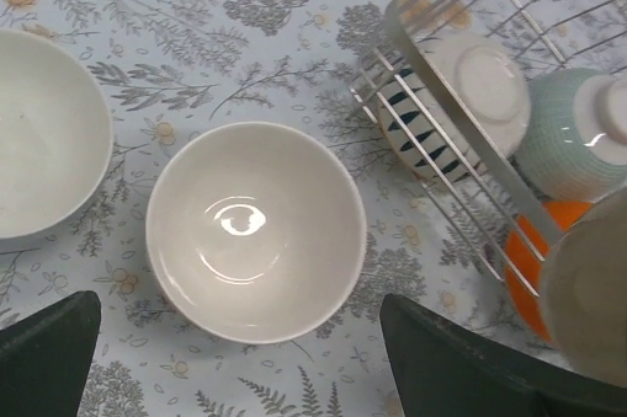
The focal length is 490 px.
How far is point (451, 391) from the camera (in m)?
0.10
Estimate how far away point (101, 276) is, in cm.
31.1
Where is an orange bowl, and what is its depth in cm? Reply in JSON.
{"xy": [567, 210], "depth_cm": 35.1}
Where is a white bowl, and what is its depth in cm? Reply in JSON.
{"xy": [258, 219], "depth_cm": 30.9}
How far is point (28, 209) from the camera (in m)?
0.29
